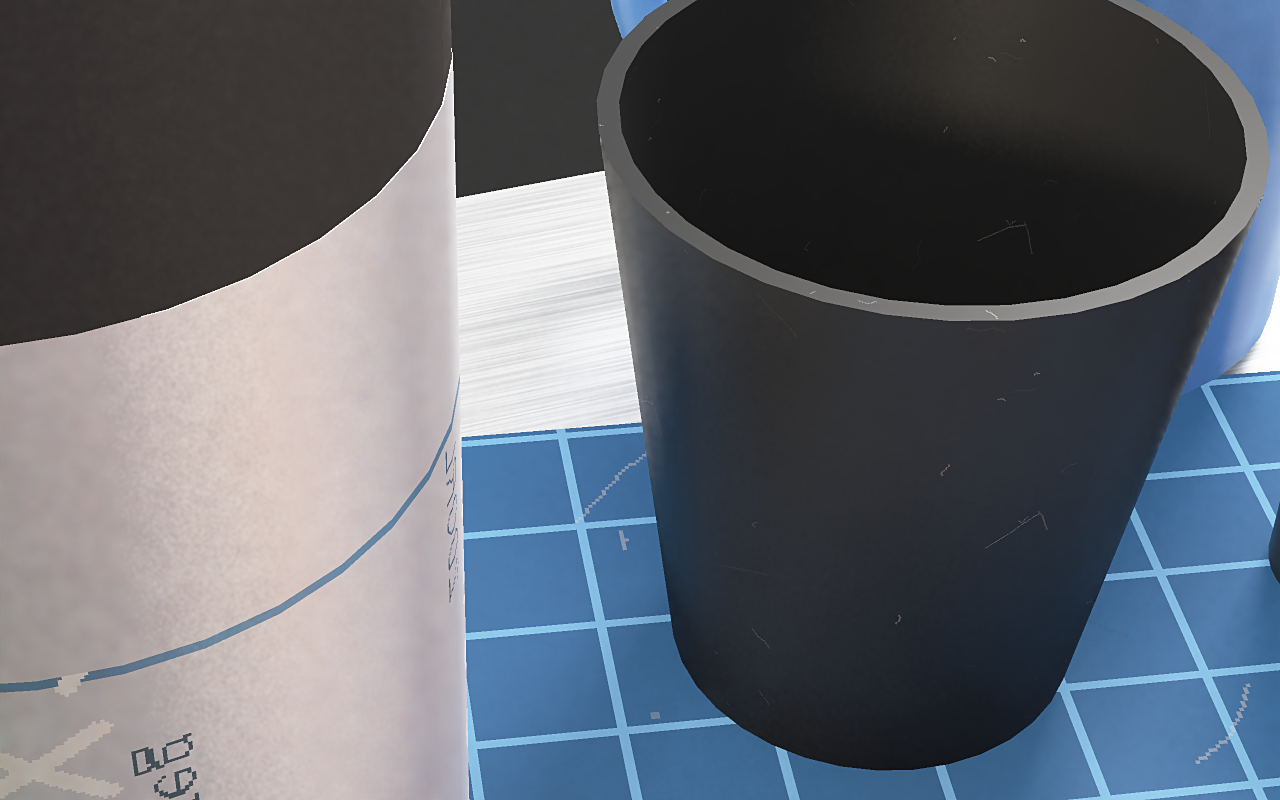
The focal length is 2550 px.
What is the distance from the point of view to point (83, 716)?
23.1 centimetres

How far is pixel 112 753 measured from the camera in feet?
0.772

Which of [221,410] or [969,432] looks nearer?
[221,410]

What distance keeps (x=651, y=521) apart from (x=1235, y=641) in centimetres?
9.5

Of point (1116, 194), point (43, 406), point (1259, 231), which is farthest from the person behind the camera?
point (1259, 231)

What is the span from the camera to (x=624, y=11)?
1.485 ft

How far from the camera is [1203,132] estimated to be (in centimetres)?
35.4

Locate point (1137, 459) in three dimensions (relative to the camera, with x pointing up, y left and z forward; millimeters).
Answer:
(-8, -67, 346)

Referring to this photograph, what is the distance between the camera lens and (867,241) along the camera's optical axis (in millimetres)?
398

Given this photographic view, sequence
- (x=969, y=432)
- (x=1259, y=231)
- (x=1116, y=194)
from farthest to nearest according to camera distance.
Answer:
1. (x=1259, y=231)
2. (x=1116, y=194)
3. (x=969, y=432)

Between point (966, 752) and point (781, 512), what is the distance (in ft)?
0.198

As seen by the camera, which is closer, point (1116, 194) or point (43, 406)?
point (43, 406)

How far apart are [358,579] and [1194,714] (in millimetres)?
186

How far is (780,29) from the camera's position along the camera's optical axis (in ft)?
1.230

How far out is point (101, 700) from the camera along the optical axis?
0.756 feet

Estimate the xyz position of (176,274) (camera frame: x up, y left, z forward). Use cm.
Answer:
(1.0, 3.7, 20.6)

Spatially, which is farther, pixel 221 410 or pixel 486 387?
pixel 486 387

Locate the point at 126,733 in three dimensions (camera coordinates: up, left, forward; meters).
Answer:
(-0.031, 0.047, 0.234)

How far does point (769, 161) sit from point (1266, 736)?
11.5 centimetres

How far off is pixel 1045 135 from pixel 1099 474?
6.4 cm

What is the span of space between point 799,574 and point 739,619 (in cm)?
1.9

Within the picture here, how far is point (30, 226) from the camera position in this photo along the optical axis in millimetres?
197

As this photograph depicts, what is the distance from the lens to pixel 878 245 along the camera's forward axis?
398mm
